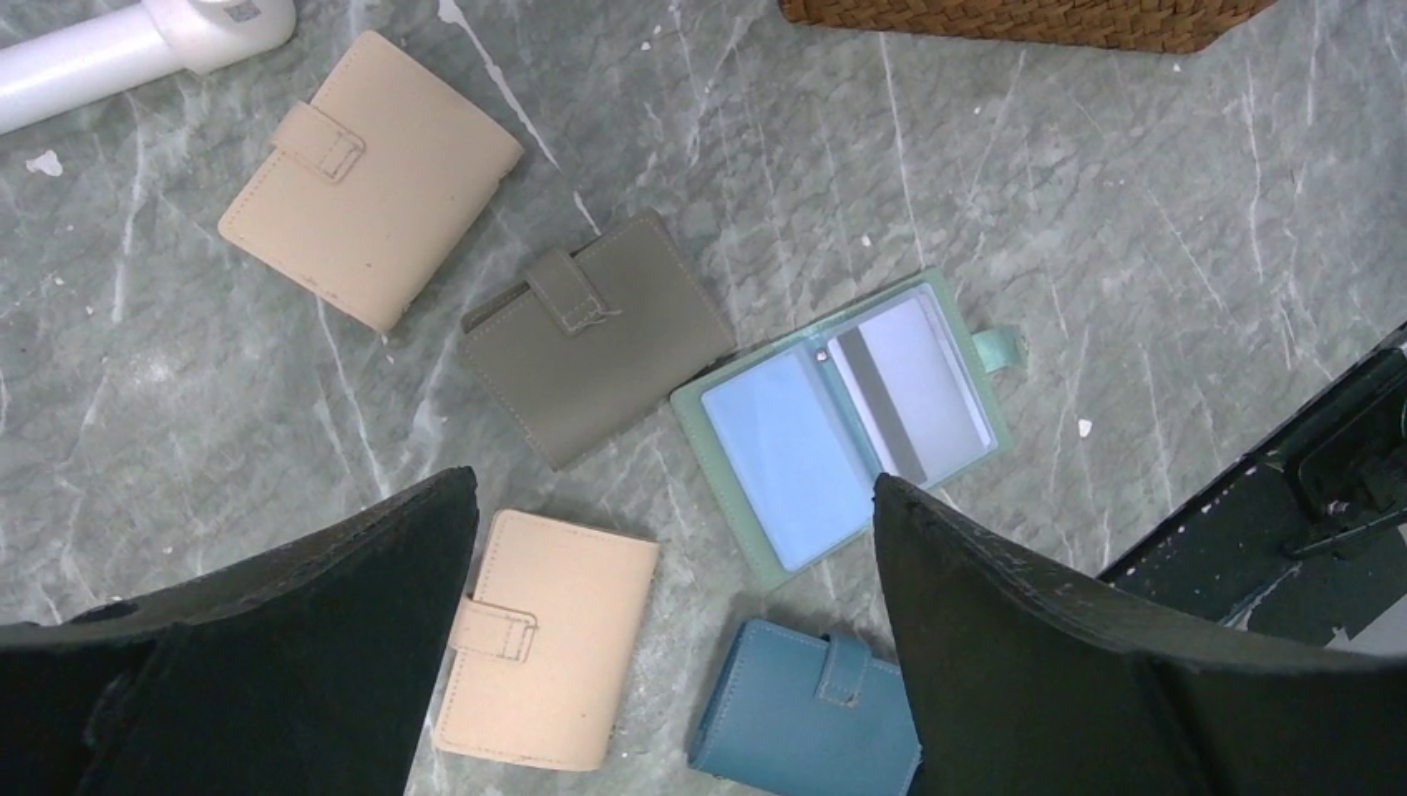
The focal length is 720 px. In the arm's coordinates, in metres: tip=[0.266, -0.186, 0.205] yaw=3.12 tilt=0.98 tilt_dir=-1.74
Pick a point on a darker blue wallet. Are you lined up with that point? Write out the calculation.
Darker blue wallet: at (803, 733)
Going straight down, the gripper lands at: (600, 469)
Offset right in the picture ≈ 0.095 m
Offset up in the picture ≈ -0.122 m
Picture right, in the arm's axes = (cos(yaw), sin(yaw)) = (cos(3.12), sin(3.12)) = (-1.000, 0.022)
Picture up, in the arm's axes = (-sin(yaw), cos(yaw)) = (-0.022, -1.000)
Move = offset right * picture right + offset up * picture up = 0.095 * (-1.000, 0.022) + (-0.122) * (-0.022, -1.000) = (-0.092, 0.124) m
Target = tip + move = (0.266, -0.186) + (-0.092, 0.124) = (0.174, -0.062) m
Length of the move = sqrt((-0.092)^2 + 0.124^2) = 0.154 m
Lined up (within 0.02 m)? 0.154 >= 0.02, so no
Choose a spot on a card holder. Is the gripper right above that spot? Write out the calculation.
Card holder: at (545, 630)
Going straight down, the gripper lands at: (600, 469)
Offset right in the picture ≈ -0.025 m
Offset up in the picture ≈ -0.069 m
Picture right, in the arm's axes = (cos(yaw), sin(yaw)) = (cos(3.12), sin(3.12)) = (-1.000, 0.022)
Picture up, in the arm's axes = (-sin(yaw), cos(yaw)) = (-0.022, -1.000)
Move = offset right * picture right + offset up * picture up = -0.025 * (-1.000, 0.022) + (-0.069) * (-0.022, -1.000) = (0.027, 0.068) m
Target = tip + move = (0.266, -0.186) + (0.027, 0.068) = (0.293, -0.118) m
Length of the move = sqrt(0.027^2 + 0.068^2) = 0.073 m
Lined up (within 0.02 m)? 0.073 >= 0.02, so no
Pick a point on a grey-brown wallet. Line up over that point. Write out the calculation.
Grey-brown wallet: at (603, 330)
Going straight down, the gripper lands at: (600, 469)
Offset right in the picture ≈ -0.002 m
Offset up in the picture ≈ 0.061 m
Picture right, in the arm's axes = (cos(yaw), sin(yaw)) = (cos(3.12), sin(3.12)) = (-1.000, 0.022)
Picture up, in the arm's axes = (-sin(yaw), cos(yaw)) = (-0.022, -1.000)
Move = offset right * picture right + offset up * picture up = -0.002 * (-1.000, 0.022) + 0.061 * (-0.022, -1.000) = (0.001, -0.061) m
Target = tip + move = (0.266, -0.186) + (0.001, -0.061) = (0.267, -0.247) m
Length of the move = sqrt(0.001^2 + (-0.061)^2) = 0.061 m
Already lined up (within 0.02 m)? 0.061 >= 0.02, so no
